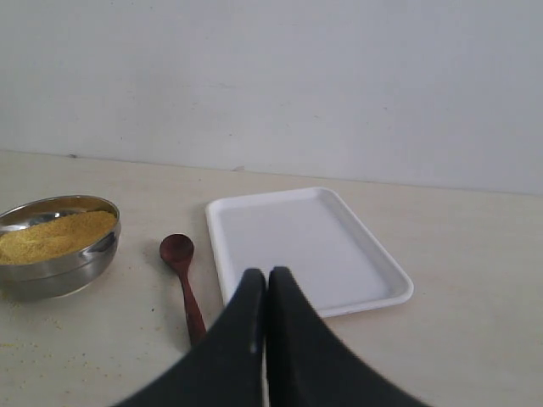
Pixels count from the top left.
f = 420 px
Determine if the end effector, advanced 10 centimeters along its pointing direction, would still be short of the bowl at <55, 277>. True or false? True.
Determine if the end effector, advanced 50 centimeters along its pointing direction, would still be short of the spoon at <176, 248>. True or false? False.
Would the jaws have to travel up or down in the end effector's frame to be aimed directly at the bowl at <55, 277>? Down.
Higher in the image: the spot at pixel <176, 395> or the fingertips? The fingertips.
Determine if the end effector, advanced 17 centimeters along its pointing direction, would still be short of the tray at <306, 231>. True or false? True.
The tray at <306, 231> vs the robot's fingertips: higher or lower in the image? Higher.
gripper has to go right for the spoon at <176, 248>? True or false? False.
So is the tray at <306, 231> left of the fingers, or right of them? Right.
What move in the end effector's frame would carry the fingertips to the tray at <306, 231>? 5.5 centimeters right, then 18.0 centimeters down, then 40.1 centimeters forward.
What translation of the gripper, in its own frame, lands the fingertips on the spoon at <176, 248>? 10.8 centimeters left, then 17.4 centimeters down, then 34.6 centimeters forward.
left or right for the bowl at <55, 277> Left.
